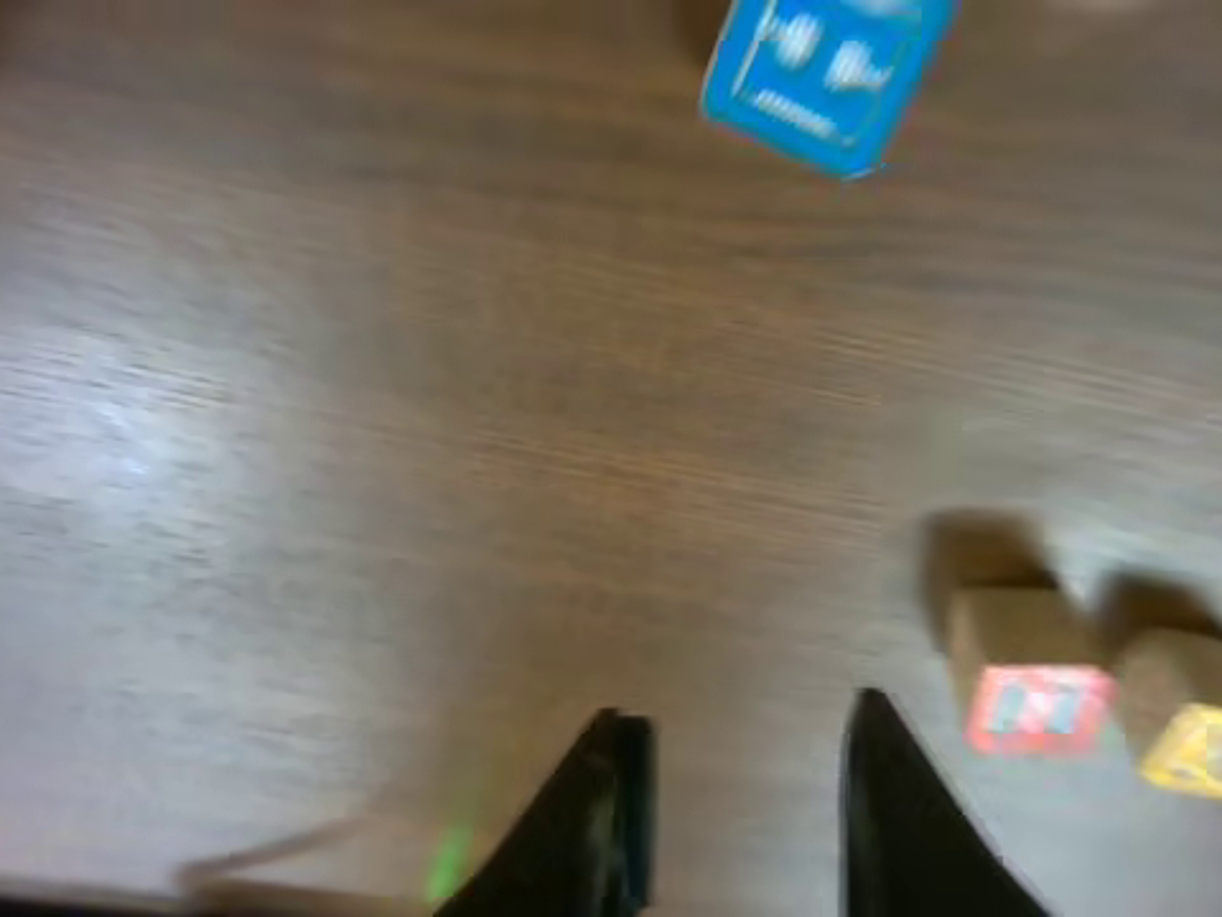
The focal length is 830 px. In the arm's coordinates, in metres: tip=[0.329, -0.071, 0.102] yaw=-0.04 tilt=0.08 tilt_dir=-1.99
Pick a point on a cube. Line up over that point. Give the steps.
Cube: at (1218, 739)
Going straight down, the gripper lands at: (730, 360)
Gap right in the picture ≈ 0.128 m
Gap up in the picture ≈ -0.091 m
Picture right, in the arm's axes = (cos(yaw), sin(yaw)) = (cos(-0.04), sin(-0.04)) = (0.999, -0.040)
Picture up, in the arm's axes = (-sin(yaw), cos(yaw)) = (0.040, 0.999)
Move = gap right × picture right + gap up × picture up = 0.128 × (0.999, -0.040) + (-0.091) × (0.040, 0.999) = (0.124, -0.096) m
New position = tip + move = (0.329, -0.071) + (0.124, -0.096) = (0.453, -0.167) m
Distance to move = √(0.124² + (-0.096)²) = 0.157 m
Lined up already (within 0.02 m)? 0.157 ≥ 0.02, so no
